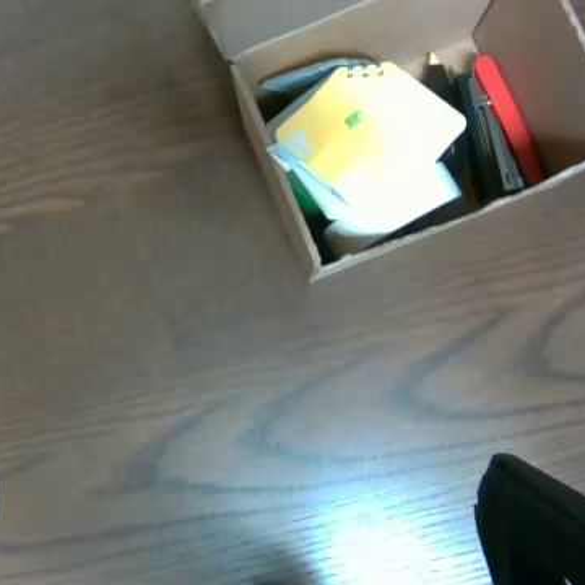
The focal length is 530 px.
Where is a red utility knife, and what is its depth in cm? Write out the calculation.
Location: (485, 67)
Endpoints: (479, 57), (540, 181)
Apparent size = √((540 − 479)² + (181 − 57)²) = 138 px
Real size ≈ 9.9 cm
Depth = focal length × real size / apparent size = 530 × 9.9 / 138 = 38.0 cm
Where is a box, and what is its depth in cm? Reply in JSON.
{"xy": [277, 34], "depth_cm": 31.5}
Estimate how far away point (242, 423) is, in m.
0.395
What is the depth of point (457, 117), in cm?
29.4
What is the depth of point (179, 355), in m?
0.404
